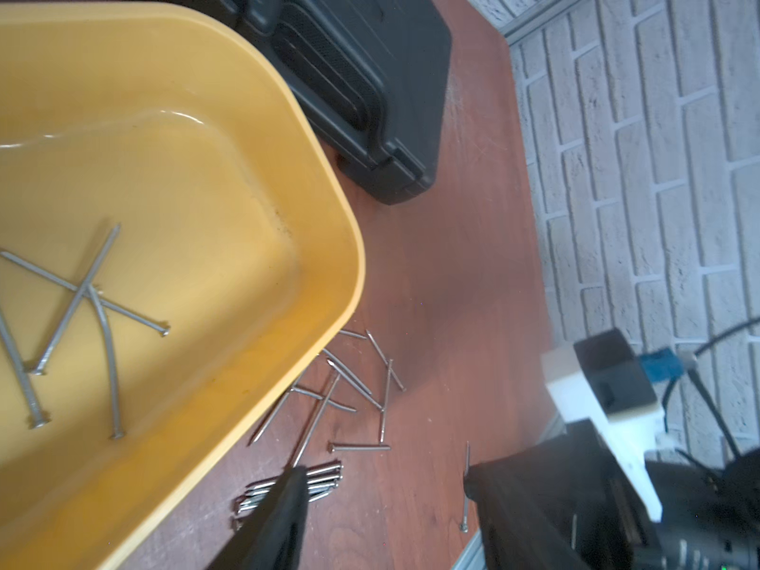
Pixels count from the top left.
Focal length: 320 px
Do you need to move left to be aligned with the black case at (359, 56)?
yes
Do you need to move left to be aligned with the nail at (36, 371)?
yes
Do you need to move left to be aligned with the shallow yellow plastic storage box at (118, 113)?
yes
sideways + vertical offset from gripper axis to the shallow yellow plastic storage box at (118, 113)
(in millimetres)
left: 149 mm, up: 92 mm
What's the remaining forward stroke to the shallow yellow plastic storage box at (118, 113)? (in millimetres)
roughly 133 mm
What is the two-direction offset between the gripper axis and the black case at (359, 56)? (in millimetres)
left: 25 mm, up: 127 mm
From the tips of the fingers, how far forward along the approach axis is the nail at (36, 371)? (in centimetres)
roughly 5.1 cm
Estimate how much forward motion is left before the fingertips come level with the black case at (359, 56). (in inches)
roughly 8.4 in
